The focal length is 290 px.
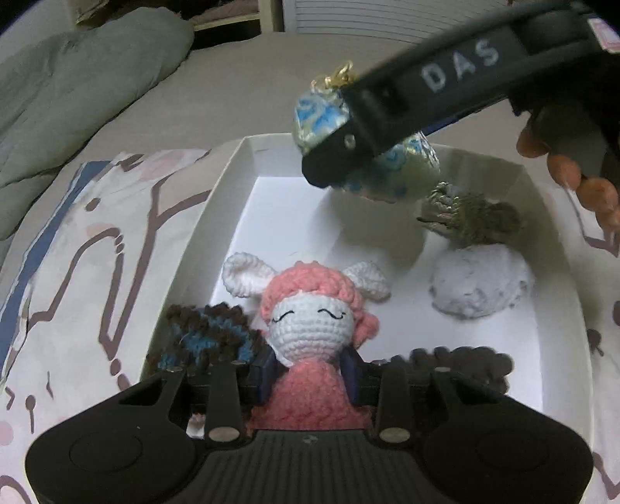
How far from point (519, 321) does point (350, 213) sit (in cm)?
17.0

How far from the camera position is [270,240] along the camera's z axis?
23.3 cm

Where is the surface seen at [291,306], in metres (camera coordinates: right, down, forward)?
(-0.008, 0.011, 0.137)

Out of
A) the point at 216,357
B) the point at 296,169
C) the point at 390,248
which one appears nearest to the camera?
the point at 216,357

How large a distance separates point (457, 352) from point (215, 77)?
67.6 centimetres

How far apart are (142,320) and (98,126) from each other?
21.24 inches

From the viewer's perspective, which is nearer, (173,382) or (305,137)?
(173,382)

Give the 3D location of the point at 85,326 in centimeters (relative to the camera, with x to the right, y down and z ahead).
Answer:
(-20.2, 3.8, 20.2)

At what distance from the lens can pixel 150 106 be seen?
18.15 inches

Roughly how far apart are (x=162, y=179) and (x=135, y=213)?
0.048 metres

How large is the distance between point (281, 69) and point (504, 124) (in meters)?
0.450

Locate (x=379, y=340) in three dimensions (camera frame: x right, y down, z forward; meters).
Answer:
(0.046, 0.037, 0.186)

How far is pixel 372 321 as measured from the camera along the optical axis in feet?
0.583

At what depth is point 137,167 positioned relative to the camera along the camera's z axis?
29.8cm

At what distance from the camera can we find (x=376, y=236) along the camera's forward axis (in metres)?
0.229

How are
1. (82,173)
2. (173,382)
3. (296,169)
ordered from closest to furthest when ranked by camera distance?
(173,382) → (296,169) → (82,173)

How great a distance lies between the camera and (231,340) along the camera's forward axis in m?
0.145

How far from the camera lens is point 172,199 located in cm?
25.5

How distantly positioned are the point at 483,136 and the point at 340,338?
1.328ft

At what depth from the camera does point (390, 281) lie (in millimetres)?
207

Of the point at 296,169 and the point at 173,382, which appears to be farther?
the point at 296,169

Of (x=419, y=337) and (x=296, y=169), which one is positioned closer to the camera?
(x=419, y=337)

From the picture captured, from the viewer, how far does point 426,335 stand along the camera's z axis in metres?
0.185
